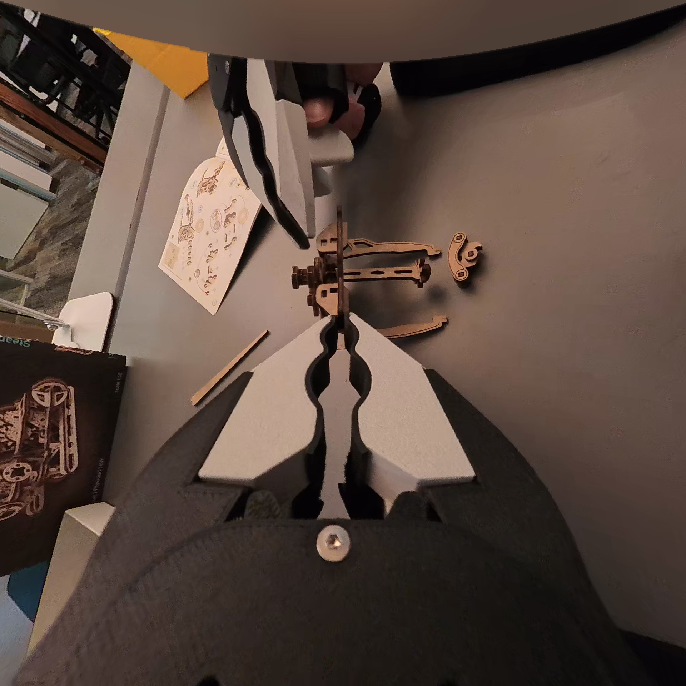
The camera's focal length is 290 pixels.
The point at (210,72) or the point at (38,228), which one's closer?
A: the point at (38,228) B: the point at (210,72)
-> B
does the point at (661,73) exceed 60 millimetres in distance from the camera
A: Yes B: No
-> A
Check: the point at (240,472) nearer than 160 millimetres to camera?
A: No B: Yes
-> B
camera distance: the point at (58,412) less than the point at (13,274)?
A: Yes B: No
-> A
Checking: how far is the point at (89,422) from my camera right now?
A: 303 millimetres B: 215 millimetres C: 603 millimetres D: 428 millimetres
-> A
